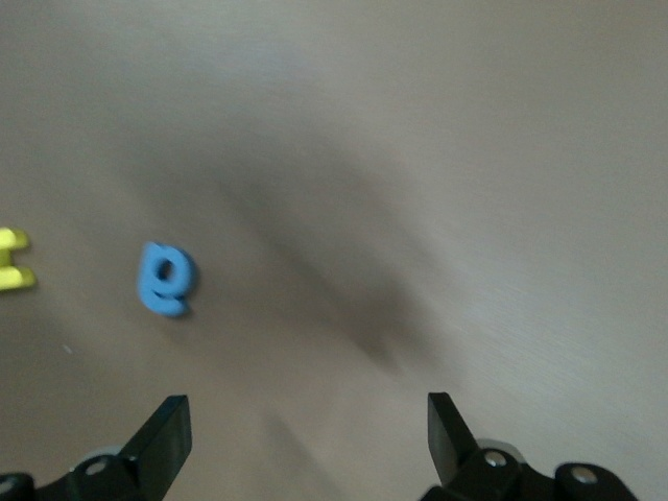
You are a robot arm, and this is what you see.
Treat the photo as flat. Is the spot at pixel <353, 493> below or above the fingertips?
below

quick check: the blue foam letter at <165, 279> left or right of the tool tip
left

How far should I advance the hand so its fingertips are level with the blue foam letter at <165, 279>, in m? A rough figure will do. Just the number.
0.04

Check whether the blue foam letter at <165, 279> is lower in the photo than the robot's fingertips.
no

